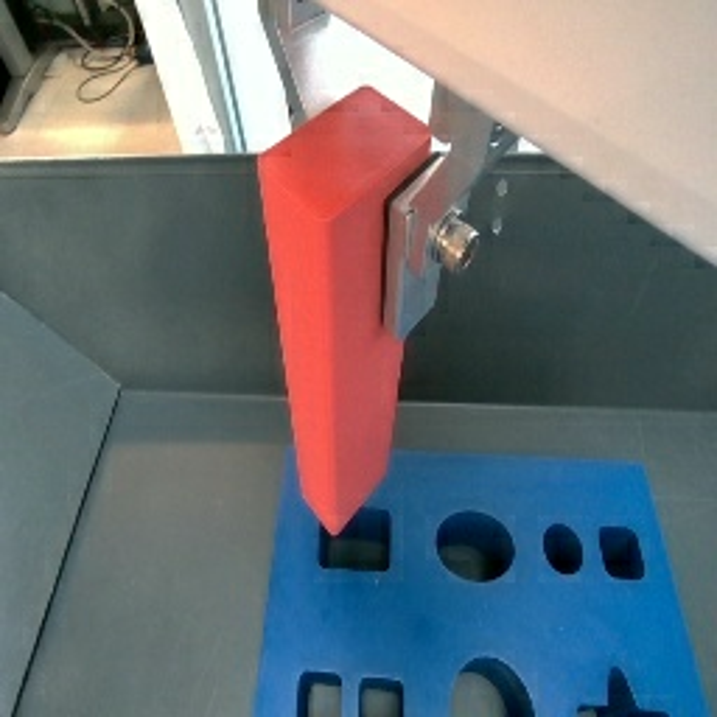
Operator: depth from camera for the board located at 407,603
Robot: The board located at 407,603 sits about 9.6 inches away.
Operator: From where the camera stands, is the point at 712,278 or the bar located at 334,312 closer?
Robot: The bar located at 334,312 is nearer the lens.
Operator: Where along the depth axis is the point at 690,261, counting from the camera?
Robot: Roughly 11.1 inches from the viewpoint.
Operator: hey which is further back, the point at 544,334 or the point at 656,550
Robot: The point at 544,334 is further away.
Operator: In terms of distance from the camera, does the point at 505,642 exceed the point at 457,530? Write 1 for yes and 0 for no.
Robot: 0
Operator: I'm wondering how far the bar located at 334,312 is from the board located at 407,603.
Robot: Best guess: 6.6 inches.
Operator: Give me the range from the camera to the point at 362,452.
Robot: I'd estimate 7.5 inches.
